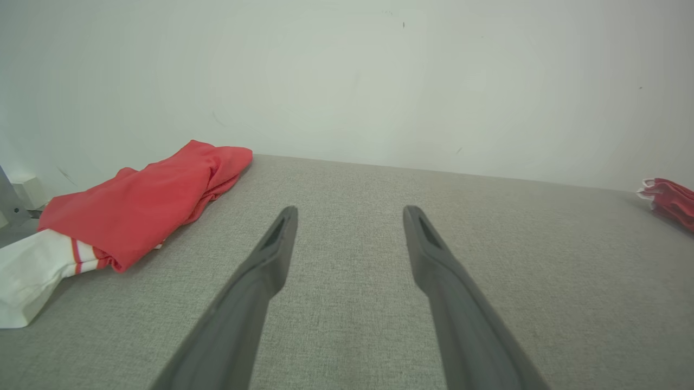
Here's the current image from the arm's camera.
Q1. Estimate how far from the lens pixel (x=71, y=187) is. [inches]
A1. Around 26.7 in.

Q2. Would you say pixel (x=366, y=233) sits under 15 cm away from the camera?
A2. No.

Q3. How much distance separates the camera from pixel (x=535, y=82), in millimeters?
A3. Around 568 mm.

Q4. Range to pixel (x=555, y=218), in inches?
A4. Around 14.2 in.

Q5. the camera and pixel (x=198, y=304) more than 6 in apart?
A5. Yes.

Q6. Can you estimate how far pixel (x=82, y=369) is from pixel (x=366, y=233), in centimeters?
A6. Around 24.9 cm.

